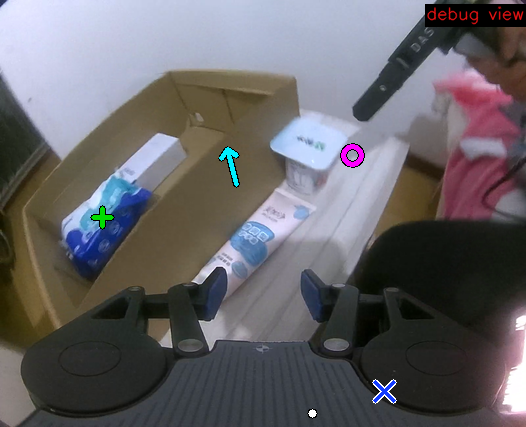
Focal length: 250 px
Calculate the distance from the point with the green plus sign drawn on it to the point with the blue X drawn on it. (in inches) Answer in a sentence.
I'd say 12 inches.

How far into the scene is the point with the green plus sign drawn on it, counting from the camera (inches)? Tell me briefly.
Somewhere near 10 inches.

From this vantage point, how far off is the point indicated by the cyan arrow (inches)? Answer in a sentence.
That's 8 inches.

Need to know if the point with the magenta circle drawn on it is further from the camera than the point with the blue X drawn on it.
yes

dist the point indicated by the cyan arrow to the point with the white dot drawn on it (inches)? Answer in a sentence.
It comes to 8 inches.

